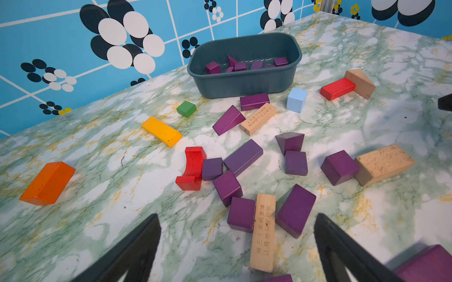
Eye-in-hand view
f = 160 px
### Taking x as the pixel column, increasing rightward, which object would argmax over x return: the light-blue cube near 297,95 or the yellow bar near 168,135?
the light-blue cube

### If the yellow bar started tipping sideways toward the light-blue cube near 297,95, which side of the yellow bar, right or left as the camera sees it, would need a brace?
right

